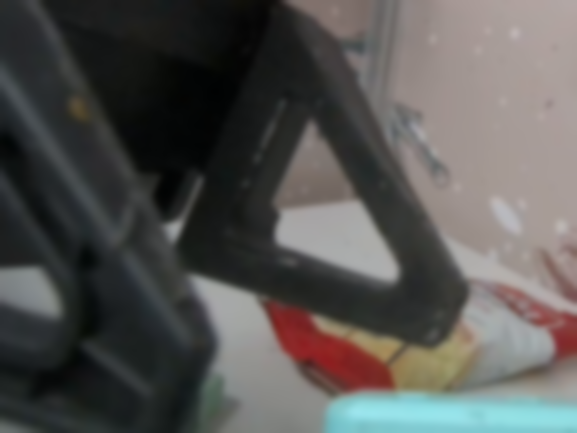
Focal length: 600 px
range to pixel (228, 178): 16 cm.
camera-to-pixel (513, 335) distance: 48 cm.
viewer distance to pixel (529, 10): 74 cm.
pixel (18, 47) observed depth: 7 cm.
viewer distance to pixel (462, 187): 85 cm.
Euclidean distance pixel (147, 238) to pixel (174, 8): 8 cm.
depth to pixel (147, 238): 7 cm.
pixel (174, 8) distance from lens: 14 cm.
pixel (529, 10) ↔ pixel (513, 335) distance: 46 cm.
